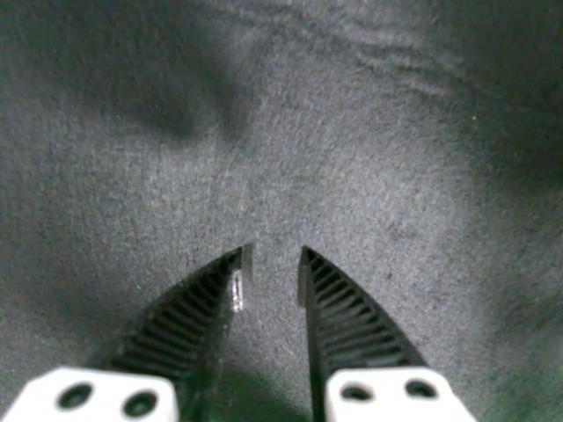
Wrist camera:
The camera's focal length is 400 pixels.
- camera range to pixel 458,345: 18.7cm
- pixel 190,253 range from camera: 16.7cm
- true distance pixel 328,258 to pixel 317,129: 5.5cm
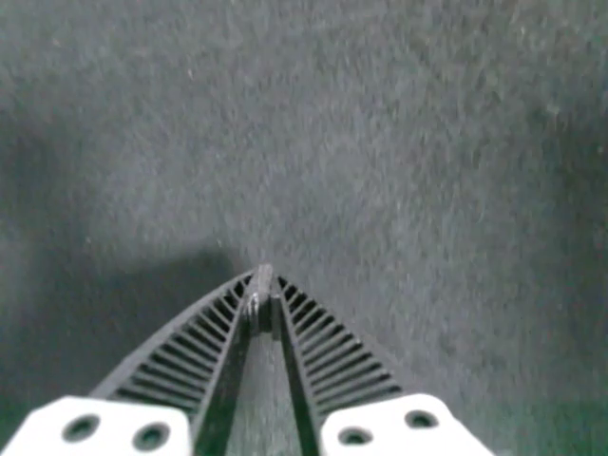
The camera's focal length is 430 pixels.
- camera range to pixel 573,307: 13.4cm
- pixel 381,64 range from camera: 15.5cm
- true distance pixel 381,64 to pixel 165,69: 8.0cm
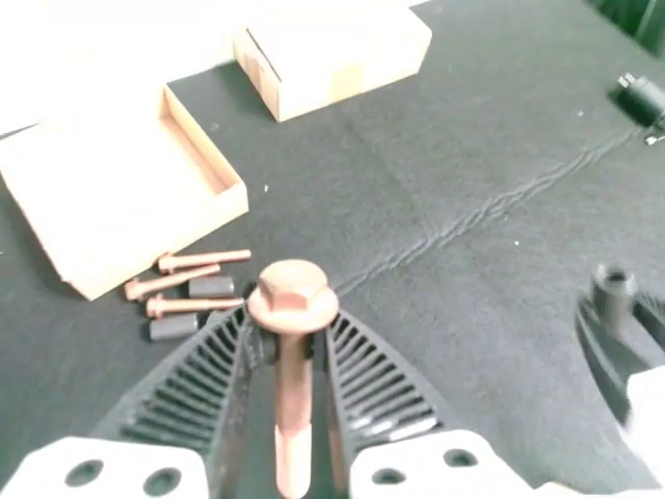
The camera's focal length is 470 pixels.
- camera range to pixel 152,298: 37.7cm
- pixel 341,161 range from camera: 45.4cm
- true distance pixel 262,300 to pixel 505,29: 57.2cm
